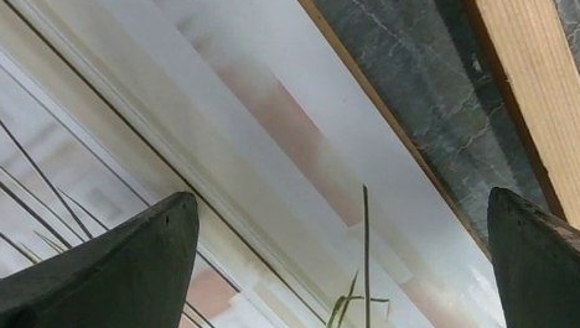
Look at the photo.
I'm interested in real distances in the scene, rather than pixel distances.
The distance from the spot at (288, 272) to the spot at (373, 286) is 2.8 centimeters.
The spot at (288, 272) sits 17.1 centimeters from the camera.
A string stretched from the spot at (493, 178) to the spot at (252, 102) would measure 7.4 centimeters.
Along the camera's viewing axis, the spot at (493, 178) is 15.4 centimeters out.
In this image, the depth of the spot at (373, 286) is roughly 17.2 centimeters.
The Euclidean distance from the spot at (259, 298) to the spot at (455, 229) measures 6.6 centimeters.
